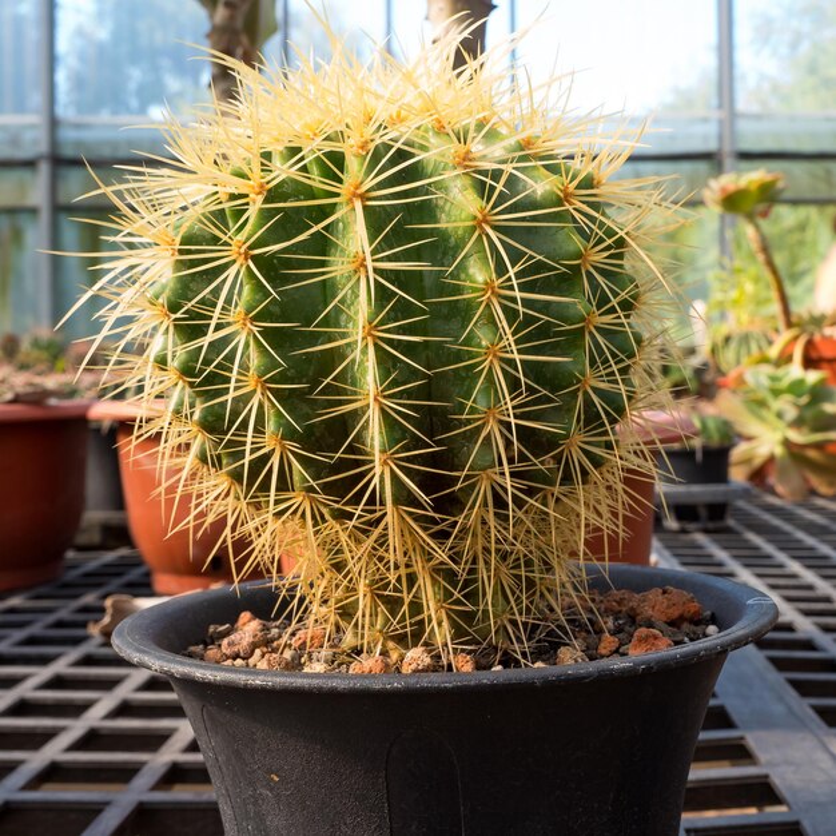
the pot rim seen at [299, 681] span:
7.2 inches
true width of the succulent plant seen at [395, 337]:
6.5 inches
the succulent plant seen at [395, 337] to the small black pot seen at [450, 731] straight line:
4.4 inches
